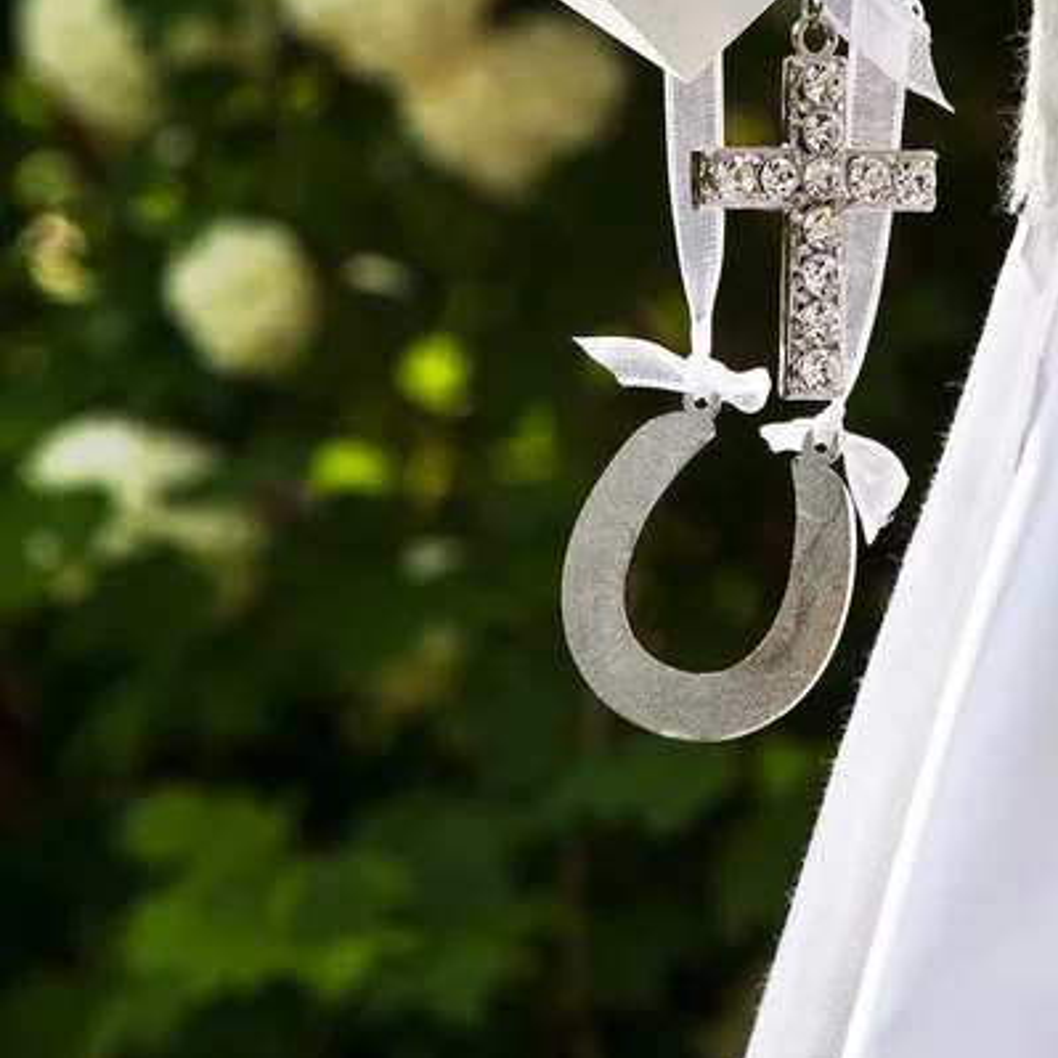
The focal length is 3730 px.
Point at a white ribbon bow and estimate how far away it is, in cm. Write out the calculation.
Pixel: (677, 372)
Opposite edges: (576, 343), (767, 396)
Size in pixels = sqrt((767 - 576)^2 + (396 - 343)^2) = 198 px
True size ≈ 2.9 cm
Depth = focal length * true size / size in pixels = 3730 * 2.9 / 198 = 54.6 cm
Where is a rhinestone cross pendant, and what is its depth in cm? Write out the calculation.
Pixel: (812, 205)
Opposite edges: (812, 399), (815, 11)
Size in pixels = sqrt((815 - 812)^2 + (399 - 11)^2) = 388 px
True size ≈ 5.7 cm
Depth = focal length * true size / size in pixels = 3730 * 5.7 / 388 = 54.8 cm
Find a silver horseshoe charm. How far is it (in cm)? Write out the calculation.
Pixel: (780, 643)
Opposite edges: (645, 425), (751, 730)
Size in pixels = sqrt((751 - 645)^2 + (730 - 425)^2) = 323 px
True size ≈ 4.8 cm
Depth = focal length * true size / size in pixels = 3730 * 4.8 / 323 = 55.4 cm
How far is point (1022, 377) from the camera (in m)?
0.57
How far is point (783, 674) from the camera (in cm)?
55.7
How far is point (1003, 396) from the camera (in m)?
0.57
